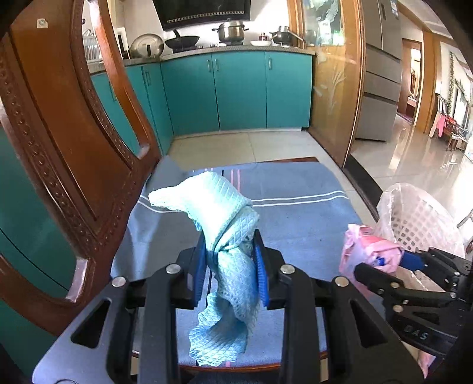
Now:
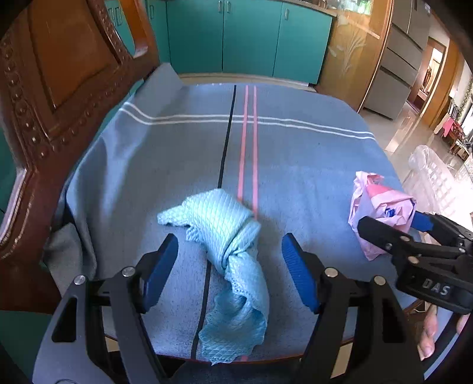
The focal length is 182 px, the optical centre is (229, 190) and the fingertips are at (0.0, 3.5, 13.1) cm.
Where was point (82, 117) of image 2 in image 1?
[115, 220]
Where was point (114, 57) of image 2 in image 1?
[126, 164]
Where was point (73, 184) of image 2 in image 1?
[113, 262]
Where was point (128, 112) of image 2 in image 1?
[143, 203]
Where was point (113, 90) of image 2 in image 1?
[130, 193]
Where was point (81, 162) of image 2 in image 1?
[118, 249]
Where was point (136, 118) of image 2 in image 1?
[149, 207]
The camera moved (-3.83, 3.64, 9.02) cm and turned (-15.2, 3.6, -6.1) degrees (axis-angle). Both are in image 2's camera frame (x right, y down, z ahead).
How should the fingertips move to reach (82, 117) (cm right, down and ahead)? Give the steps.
Match in image 1: (115, 220)
Lens distortion: too large to triangulate
Estimated depth ~ 11.9 cm
Right of the camera ~ -13.9 cm
Down from the camera ~ -6.9 cm
Offset = (right, down, depth) - fingertips = (-13.9, -6.9, 11.9) - (0.0, 3.5, 13.1) = (-13.9, -10.4, -1.2) cm
Between the fingers? no
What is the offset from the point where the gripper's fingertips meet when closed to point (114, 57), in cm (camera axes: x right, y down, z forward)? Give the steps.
Match in image 1: (126, 164)
Lens distortion: too large to triangulate
Estimated depth ~ 14.8 cm
Right of the camera ~ -14.6 cm
Down from the camera ~ -16.9 cm
Offset = (right, down, depth) - fingertips = (-14.6, -16.9, 14.8) - (0.0, 3.5, 13.1) = (-14.6, -20.4, 1.7) cm
Between the fingers? no
